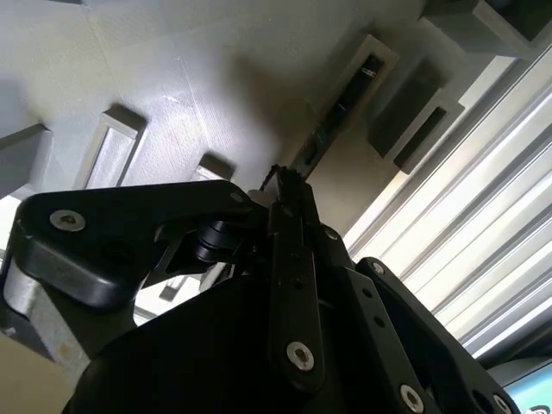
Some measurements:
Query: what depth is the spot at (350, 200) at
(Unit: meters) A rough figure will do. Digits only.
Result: 0.18
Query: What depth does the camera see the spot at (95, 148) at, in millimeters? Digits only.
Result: 157
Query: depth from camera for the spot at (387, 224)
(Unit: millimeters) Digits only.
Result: 198
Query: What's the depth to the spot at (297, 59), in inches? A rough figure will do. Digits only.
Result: 6
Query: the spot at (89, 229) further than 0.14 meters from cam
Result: Nope.
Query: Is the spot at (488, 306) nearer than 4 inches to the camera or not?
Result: Nope.
